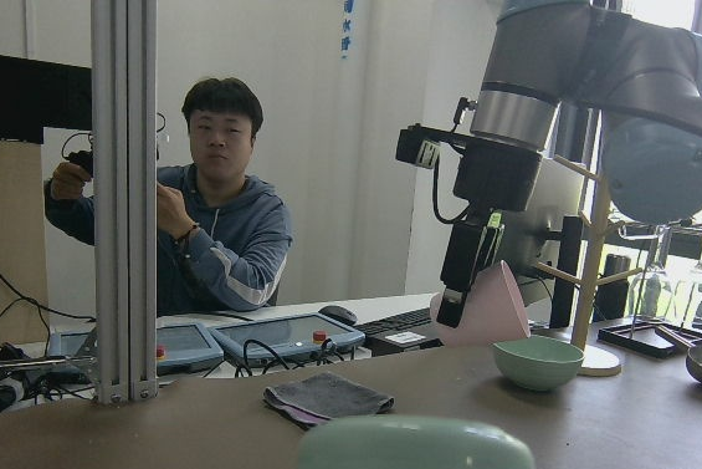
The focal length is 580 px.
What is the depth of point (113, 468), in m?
0.56
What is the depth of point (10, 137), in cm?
109.4
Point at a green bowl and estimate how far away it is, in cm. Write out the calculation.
Location: (541, 363)
Opposite edges: (493, 354), (578, 371)
Size in pixels = √((578 − 493)² + (371 − 354)²) = 87 px
Actual size ≈ 12.0 cm
Distance from the camera = focal length × actual size ÷ size in pixels = 580 × 12.0 ÷ 87 = 80.0 cm
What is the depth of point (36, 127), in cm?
111.3
